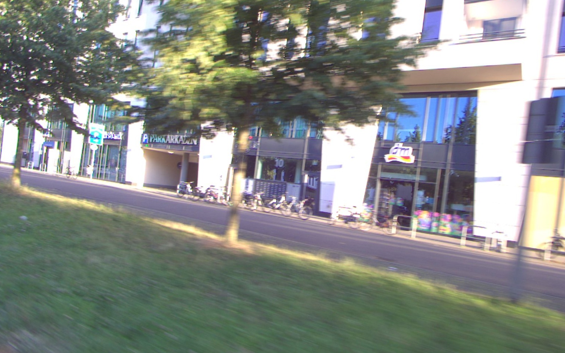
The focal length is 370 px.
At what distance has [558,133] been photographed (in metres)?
4.94

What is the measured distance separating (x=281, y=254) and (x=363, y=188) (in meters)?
13.5

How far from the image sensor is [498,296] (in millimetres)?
5817

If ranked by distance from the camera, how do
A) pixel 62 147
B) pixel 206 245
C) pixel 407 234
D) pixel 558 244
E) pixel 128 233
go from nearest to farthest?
pixel 206 245 < pixel 128 233 < pixel 558 244 < pixel 407 234 < pixel 62 147

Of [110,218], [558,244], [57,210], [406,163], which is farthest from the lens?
[406,163]

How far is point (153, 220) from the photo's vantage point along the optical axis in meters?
10.5

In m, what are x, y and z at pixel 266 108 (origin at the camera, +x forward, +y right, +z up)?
(7.52, -0.31, 1.32)

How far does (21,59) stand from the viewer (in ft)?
41.0

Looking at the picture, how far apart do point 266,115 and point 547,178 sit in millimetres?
14132

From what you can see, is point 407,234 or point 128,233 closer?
point 128,233

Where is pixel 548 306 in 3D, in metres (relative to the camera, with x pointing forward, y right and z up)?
(5.91, 4.64, -2.17)

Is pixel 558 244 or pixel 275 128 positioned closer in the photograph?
pixel 275 128

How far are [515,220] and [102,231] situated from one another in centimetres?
1591

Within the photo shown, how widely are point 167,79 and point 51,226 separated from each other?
457cm

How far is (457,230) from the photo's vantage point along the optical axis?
1685 centimetres

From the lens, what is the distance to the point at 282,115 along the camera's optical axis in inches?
260

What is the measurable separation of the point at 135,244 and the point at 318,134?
4.12m

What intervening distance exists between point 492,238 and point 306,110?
530 inches

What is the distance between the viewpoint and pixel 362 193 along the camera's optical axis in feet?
64.8

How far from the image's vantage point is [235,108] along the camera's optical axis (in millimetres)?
6899

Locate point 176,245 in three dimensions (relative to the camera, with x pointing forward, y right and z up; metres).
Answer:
(7.35, -2.09, -1.32)

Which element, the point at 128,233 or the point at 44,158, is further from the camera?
the point at 44,158

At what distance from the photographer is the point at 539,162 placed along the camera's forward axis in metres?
5.06
